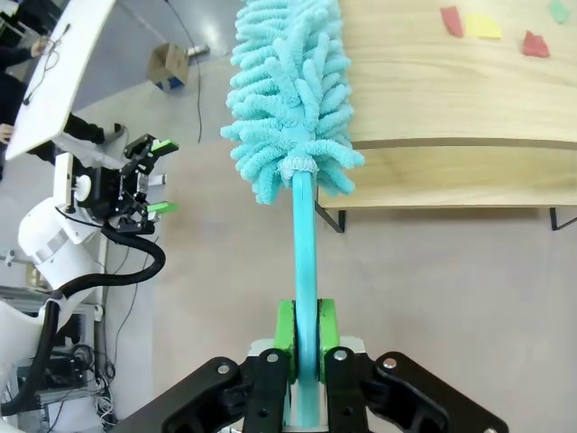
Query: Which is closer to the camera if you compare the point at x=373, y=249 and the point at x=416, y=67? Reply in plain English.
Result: Depth-wise, of the point at x=373, y=249 and the point at x=416, y=67, the nearer is the point at x=416, y=67.
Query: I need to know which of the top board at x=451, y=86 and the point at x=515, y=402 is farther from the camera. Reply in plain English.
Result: As for the top board at x=451, y=86 and the point at x=515, y=402, the farther away is the point at x=515, y=402.
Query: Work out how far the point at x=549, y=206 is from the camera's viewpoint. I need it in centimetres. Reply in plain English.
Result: In camera coordinates, the point at x=549, y=206 has a depth of 29.0 centimeters.
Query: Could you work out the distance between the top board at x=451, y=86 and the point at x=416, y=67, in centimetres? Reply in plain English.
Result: The direct distance between the top board at x=451, y=86 and the point at x=416, y=67 works out to 2.9 centimeters.
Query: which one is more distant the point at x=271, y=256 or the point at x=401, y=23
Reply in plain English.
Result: In this photo, of the point at x=271, y=256 and the point at x=401, y=23, the more distant one is the point at x=271, y=256.
